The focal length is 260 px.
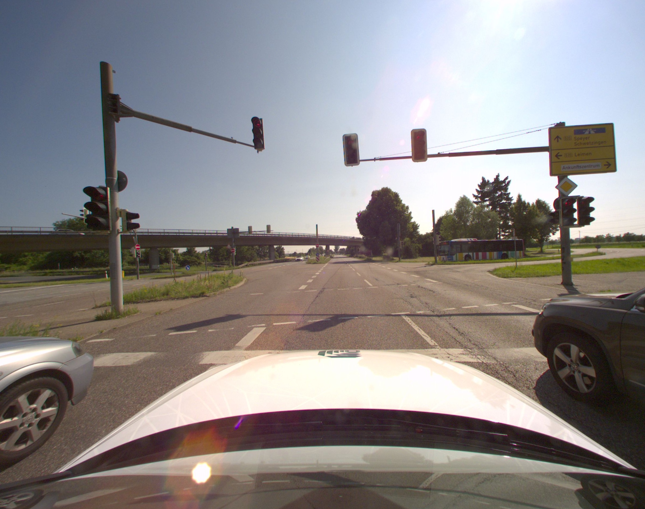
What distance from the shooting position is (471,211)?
4452 centimetres

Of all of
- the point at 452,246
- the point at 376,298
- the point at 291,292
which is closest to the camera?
the point at 376,298

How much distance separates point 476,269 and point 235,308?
19.8 metres

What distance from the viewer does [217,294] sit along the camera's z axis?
35.2 feet

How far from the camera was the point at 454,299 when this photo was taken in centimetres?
793

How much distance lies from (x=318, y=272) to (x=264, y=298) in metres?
13.7

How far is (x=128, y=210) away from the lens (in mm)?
7299

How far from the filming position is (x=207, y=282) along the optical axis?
1324 centimetres

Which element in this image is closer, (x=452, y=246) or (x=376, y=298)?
(x=376, y=298)

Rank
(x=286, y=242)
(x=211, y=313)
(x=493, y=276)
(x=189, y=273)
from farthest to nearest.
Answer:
(x=286, y=242)
(x=189, y=273)
(x=493, y=276)
(x=211, y=313)

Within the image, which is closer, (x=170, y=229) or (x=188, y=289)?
(x=188, y=289)

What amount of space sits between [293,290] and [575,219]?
11.8m

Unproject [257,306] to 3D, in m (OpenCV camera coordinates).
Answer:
(-1.93, 1.55, 7.85)

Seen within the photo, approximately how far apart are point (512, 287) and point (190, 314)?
11.5 m

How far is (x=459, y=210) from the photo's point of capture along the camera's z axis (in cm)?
4338

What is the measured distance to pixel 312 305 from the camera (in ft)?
25.5

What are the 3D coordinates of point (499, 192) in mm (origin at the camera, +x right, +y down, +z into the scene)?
(40031, -13851, 56196)

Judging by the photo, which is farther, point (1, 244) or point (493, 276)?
point (1, 244)

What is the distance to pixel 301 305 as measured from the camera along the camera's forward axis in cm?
775

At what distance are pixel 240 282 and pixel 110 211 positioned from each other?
800 cm

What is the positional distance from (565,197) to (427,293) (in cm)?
717

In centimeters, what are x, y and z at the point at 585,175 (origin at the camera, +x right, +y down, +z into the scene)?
(1074, -320, 996)

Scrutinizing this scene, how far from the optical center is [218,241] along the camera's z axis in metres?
59.8
